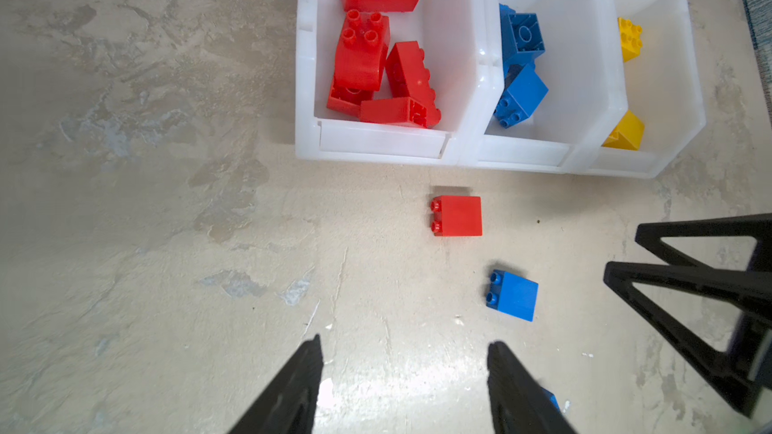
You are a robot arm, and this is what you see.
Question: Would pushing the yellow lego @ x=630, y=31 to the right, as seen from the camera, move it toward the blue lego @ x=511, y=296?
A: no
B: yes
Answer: A

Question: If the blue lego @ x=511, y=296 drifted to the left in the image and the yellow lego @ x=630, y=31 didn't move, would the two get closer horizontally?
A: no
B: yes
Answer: A

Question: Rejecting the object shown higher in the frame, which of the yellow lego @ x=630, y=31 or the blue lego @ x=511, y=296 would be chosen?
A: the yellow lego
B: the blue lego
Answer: B

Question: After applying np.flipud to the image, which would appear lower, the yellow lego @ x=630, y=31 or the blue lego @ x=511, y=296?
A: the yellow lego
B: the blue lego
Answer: A

